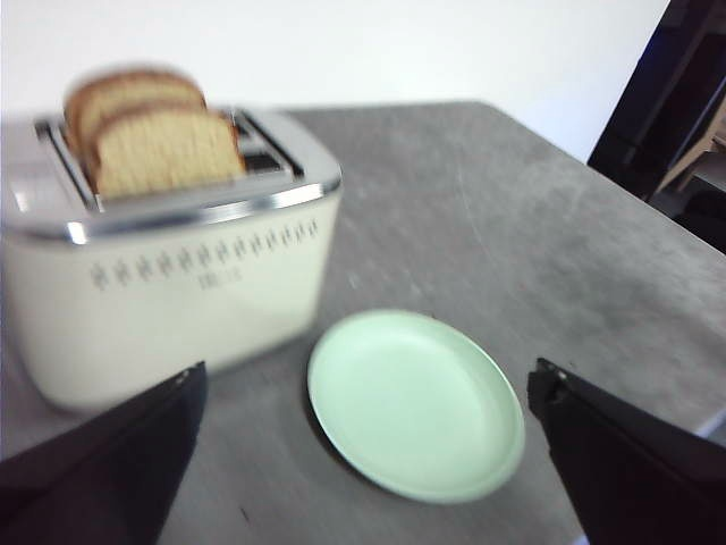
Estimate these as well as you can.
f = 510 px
**To close up the packing gap between the gripper and the toaster, which direction should the toaster be pushed, as seen from the camera, left or right?**
Right

**Is the strip of image to the left of the toaster narrower than the strip to its right?**
Yes

